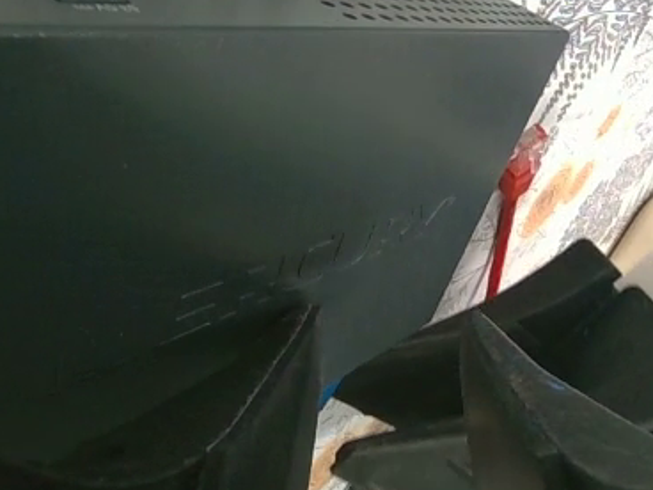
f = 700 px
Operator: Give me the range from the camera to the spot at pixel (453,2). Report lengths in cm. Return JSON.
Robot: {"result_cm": 15.0}
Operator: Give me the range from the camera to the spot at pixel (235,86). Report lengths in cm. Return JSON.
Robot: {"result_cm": 9.6}
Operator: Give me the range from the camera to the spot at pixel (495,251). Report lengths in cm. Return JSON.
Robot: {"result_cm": 31.7}
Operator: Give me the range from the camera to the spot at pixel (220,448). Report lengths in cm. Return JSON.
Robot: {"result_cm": 7.6}
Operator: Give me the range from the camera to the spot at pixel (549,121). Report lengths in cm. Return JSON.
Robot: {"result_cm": 27.8}
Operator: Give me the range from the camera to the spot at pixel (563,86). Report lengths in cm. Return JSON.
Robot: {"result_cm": 26.7}
